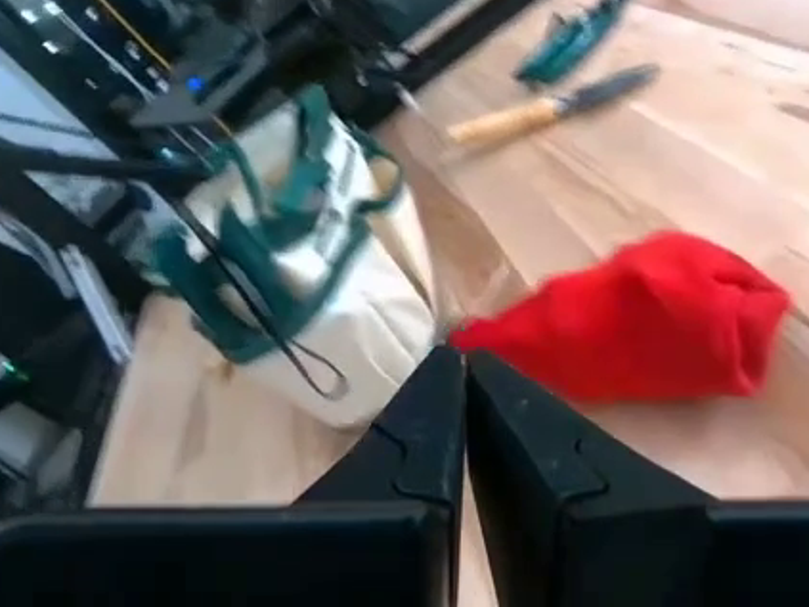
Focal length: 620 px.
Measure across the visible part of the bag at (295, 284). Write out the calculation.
Physical size ≈ 14.0 cm
Edge pixels: (223, 352), (403, 184)
Size in the image = sqrt((403 - 223)^2 + (352 - 184)^2) = 246 px
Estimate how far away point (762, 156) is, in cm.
34.5
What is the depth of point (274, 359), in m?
0.313
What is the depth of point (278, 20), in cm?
65.0
